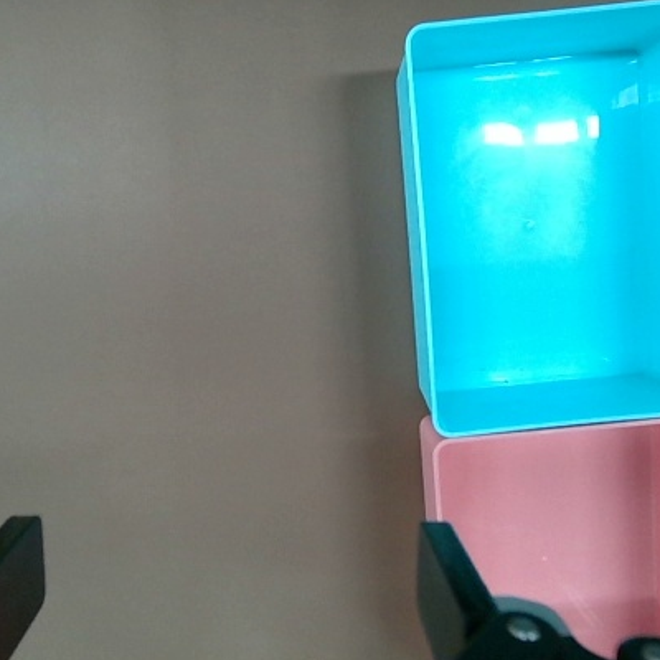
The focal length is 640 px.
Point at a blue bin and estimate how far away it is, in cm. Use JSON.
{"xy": [565, 134], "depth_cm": 58.4}
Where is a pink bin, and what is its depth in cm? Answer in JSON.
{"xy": [601, 522], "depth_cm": 62.2}
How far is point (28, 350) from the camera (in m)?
0.610
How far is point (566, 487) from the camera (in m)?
0.618
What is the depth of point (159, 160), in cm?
58.9
